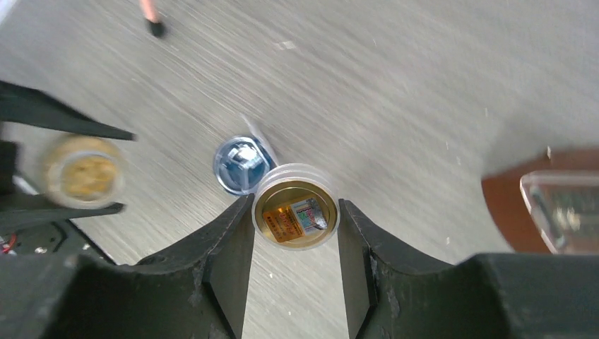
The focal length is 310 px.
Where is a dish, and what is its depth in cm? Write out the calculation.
Location: (242, 164)
Edges: (218, 180), (265, 150)
Size in the image = √((265 - 218)² + (180 - 150)²) = 56 px
Actual size ≈ 7.0 cm
Depth = focal length × actual size / size in the image = 310 × 7.0 / 56 = 38.8 cm
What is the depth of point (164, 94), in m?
0.420
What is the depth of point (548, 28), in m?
0.337
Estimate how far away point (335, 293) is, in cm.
36.0
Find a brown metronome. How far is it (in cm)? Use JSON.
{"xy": [516, 205], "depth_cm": 28.8}
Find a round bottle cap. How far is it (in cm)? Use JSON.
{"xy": [295, 206], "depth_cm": 13.4}
